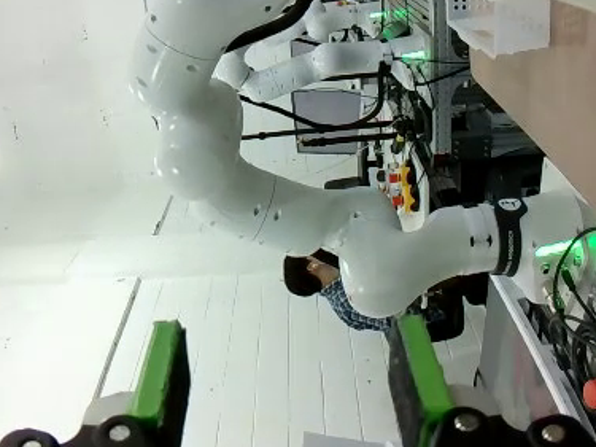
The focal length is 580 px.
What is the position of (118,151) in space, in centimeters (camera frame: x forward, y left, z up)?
(488.2, 158.5, 62.5)

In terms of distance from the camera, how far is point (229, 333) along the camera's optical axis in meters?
3.311

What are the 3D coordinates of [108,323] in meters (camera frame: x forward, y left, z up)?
(3.442, 1.179, -0.638)

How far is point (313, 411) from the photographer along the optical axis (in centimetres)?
276.2

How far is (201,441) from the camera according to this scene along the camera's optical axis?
102.93 inches

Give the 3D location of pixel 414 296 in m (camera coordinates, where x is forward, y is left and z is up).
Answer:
(0.848, -0.174, -0.110)

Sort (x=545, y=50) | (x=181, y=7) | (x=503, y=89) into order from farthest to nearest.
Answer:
(x=503, y=89) > (x=545, y=50) > (x=181, y=7)

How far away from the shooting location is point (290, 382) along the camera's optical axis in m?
2.941

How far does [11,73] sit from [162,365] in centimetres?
508.4

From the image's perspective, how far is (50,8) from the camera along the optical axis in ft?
13.693

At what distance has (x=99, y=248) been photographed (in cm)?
420.8

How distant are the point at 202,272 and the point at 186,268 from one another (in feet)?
0.464

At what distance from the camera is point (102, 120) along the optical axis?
15.499 feet

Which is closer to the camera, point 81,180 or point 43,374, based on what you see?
point 43,374

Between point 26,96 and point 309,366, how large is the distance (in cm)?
338.9

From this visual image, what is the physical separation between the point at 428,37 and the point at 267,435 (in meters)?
1.909

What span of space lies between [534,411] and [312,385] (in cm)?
205.0

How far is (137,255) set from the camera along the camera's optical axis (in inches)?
161.12

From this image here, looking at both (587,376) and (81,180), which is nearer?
(587,376)

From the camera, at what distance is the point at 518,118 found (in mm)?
757

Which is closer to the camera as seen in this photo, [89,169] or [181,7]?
[181,7]

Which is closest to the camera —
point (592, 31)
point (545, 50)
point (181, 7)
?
point (592, 31)

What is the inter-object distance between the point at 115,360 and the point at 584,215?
9.316 feet
